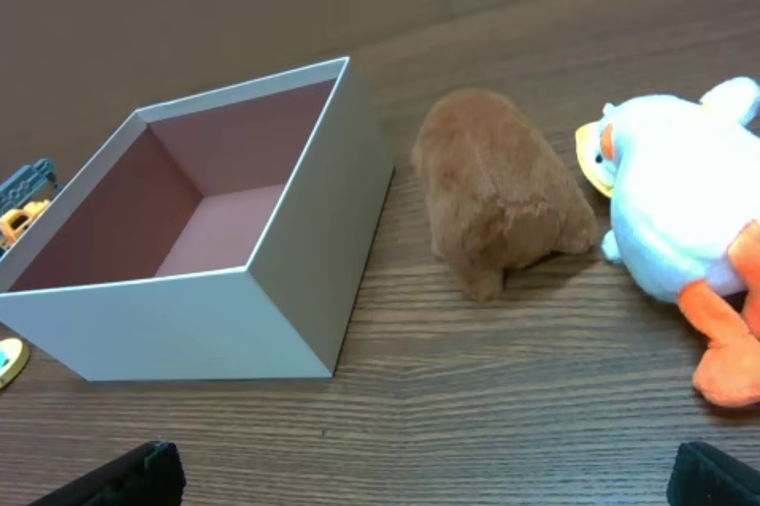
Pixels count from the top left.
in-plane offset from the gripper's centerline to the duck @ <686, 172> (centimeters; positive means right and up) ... (11.2, 2.4)
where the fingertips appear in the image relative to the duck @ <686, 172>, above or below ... below
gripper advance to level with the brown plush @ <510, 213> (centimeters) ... 16.5
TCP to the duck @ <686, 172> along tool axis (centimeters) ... 14.5
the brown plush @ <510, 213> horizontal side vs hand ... right
